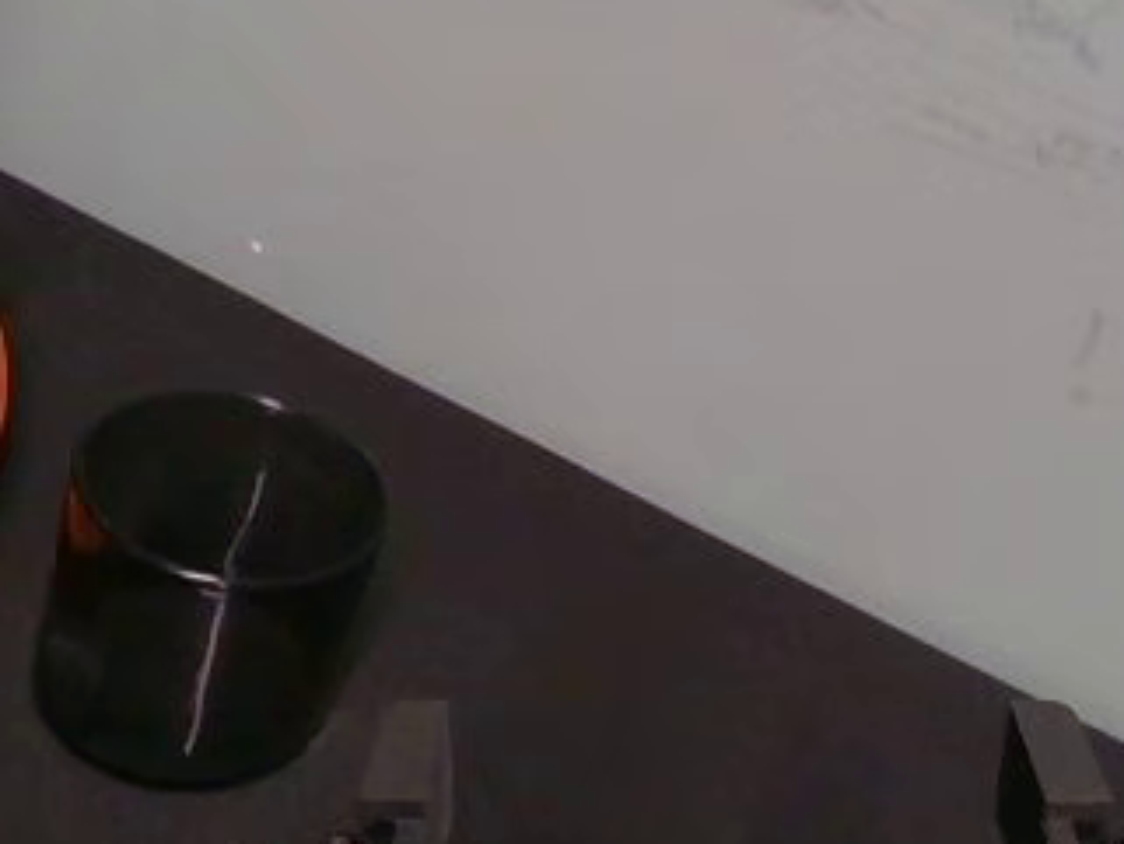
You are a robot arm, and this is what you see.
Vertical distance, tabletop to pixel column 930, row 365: 8.2 centimetres
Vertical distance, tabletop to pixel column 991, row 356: 9.3 centimetres
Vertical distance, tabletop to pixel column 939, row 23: 17.4 centimetres
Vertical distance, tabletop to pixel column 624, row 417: 2.0 centimetres
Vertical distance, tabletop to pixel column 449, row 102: 9.2 centimetres
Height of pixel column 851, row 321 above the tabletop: 8.4 centimetres
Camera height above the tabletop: 24.1 centimetres
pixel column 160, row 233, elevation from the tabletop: 0.0 centimetres
